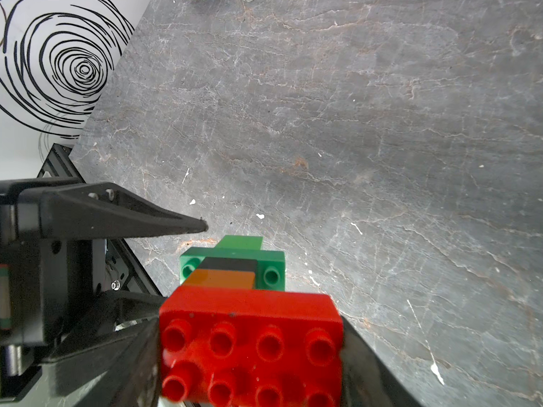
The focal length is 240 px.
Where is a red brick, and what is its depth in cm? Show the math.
Position in the image: (250, 345)
Opposite edges: (162, 344), (338, 351)
Size in pixels = √((338 − 162)² + (351 − 344)²) = 176 px
Actual size ≈ 5.1 cm
Distance from the camera = focal length × actual size / size in pixels = 240 × 5.1 / 176 = 7.0 cm
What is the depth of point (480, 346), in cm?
20.9
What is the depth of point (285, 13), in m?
0.35
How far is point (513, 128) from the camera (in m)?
0.22
